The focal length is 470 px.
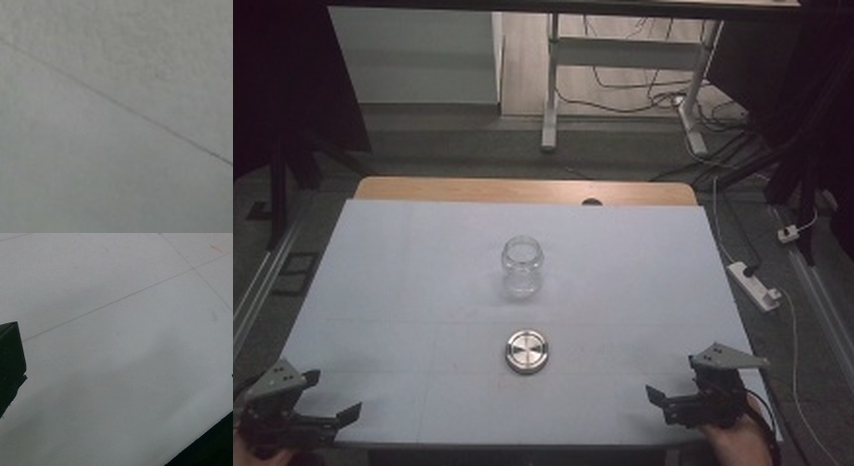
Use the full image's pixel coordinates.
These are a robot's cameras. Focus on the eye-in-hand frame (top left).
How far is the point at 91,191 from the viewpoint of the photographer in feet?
0.462

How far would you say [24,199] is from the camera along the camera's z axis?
14.1cm

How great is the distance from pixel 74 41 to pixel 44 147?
40 mm

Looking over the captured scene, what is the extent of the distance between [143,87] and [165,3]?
0.035 metres

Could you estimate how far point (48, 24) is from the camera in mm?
168

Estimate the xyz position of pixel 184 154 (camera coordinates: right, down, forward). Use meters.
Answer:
(0.020, 0.011, 0.143)

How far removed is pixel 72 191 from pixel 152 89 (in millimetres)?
41

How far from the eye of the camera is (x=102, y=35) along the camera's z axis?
16.4 cm

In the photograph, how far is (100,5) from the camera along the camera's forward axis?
6.66 inches

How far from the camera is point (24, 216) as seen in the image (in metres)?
0.139

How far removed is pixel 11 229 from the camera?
0.138 m

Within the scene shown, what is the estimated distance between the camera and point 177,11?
0.165m

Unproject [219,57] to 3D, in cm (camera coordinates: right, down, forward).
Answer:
(3.4, -2.0, 15.6)

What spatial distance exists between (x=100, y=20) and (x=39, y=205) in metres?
0.068

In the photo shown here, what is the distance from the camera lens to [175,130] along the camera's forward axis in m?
0.146

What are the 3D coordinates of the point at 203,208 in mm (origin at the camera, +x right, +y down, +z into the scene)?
(25, 26, 136)

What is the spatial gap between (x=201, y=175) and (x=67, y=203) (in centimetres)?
4.0
